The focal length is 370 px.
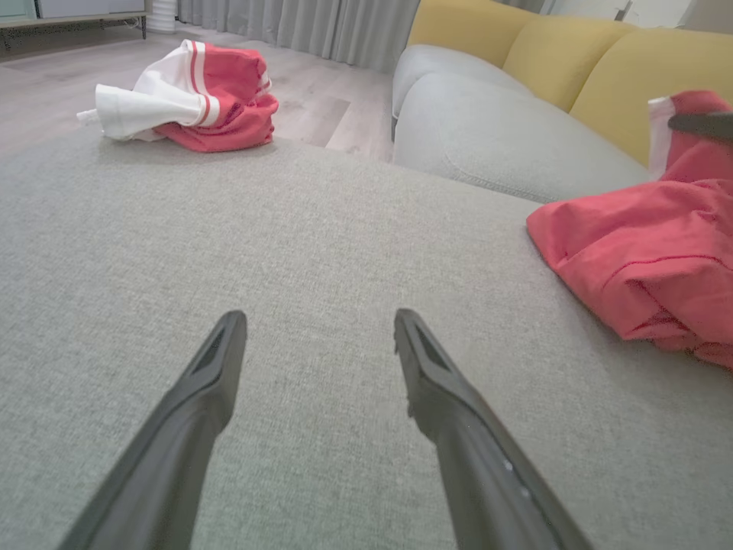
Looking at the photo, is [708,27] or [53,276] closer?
[53,276]

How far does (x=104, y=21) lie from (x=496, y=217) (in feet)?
10.745

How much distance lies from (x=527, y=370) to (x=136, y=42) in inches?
118.08

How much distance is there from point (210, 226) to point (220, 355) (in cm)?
18.5

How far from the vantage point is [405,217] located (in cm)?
31.9

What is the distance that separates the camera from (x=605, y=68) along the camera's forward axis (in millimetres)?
1381

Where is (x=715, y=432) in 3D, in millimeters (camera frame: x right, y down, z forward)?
(195, 88, 220)

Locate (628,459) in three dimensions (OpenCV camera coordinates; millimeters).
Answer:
(129, 91, 192)

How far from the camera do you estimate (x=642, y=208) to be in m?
0.273

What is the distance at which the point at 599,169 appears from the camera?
73.9 centimetres

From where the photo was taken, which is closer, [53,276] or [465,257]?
[53,276]

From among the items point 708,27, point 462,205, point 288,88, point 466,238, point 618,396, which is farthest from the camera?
point 288,88

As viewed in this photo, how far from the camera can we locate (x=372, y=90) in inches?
103.78

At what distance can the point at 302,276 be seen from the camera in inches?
8.97

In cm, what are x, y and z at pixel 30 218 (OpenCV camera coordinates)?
(-21.4, -3.7, 21.1)

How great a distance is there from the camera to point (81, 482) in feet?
0.406

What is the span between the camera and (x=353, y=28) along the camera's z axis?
3.242 meters

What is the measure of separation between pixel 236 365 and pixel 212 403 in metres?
0.014

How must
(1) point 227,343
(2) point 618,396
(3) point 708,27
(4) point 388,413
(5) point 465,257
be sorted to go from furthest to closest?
(3) point 708,27, (5) point 465,257, (2) point 618,396, (4) point 388,413, (1) point 227,343

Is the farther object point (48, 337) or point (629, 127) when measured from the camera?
point (629, 127)

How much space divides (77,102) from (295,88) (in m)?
1.227

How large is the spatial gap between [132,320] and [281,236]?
0.111 m

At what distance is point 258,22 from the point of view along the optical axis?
3.234 m
